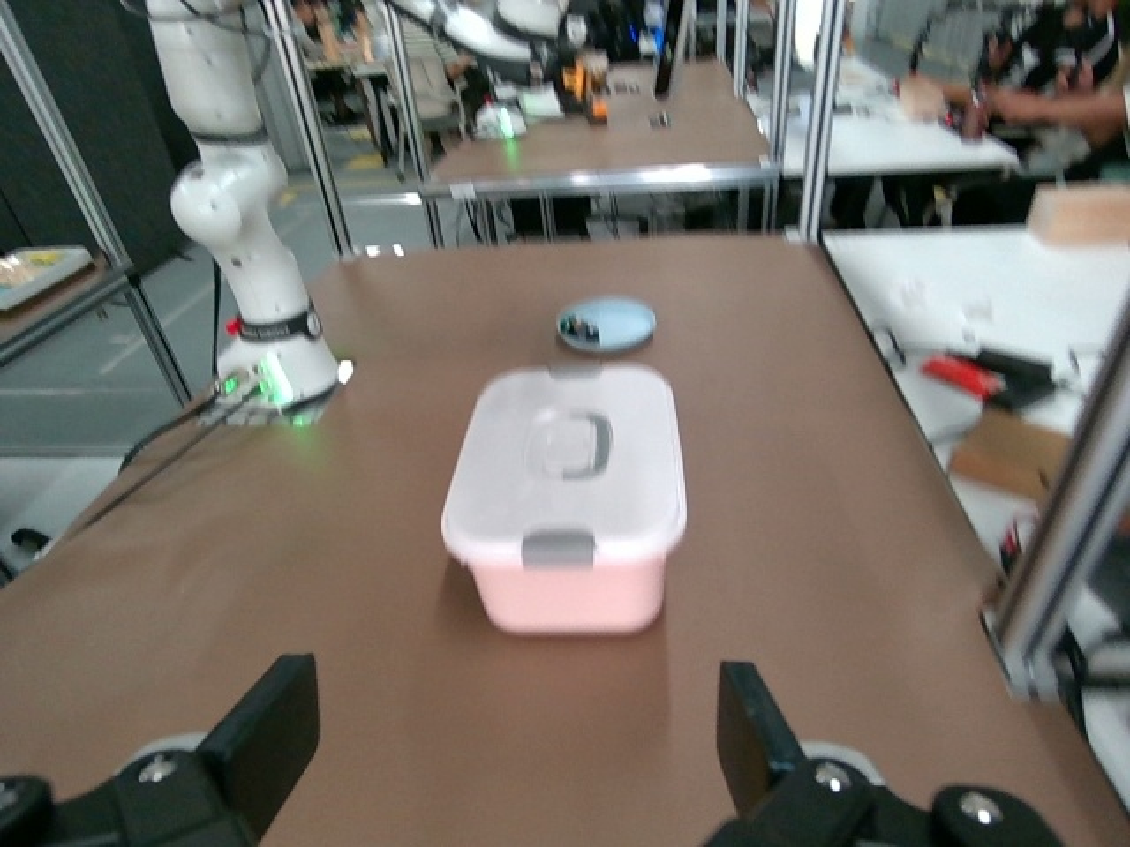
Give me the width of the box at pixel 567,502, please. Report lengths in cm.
23.0

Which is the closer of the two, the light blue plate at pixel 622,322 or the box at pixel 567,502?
box

